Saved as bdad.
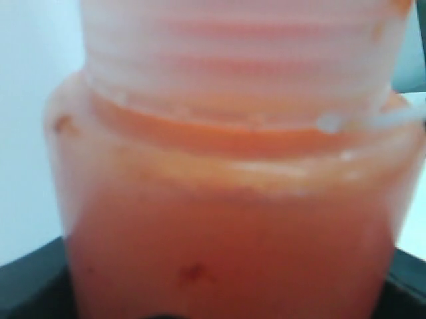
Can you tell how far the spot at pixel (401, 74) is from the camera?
The camera is 756 mm from the spot at pixel (401, 74).

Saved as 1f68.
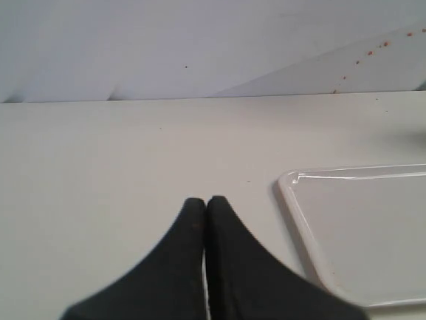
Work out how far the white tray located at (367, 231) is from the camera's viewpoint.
I'd say 370 mm.

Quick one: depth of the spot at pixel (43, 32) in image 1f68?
Depth: 567 mm.

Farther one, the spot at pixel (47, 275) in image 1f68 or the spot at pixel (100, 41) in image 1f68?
The spot at pixel (100, 41) in image 1f68 is the more distant one.

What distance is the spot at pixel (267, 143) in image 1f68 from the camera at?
Estimated at 517 mm.

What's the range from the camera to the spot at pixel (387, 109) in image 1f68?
614 mm from the camera.

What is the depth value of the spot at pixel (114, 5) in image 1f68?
Approximately 548 mm.

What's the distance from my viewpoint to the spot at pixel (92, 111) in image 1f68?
Estimated at 614 mm.

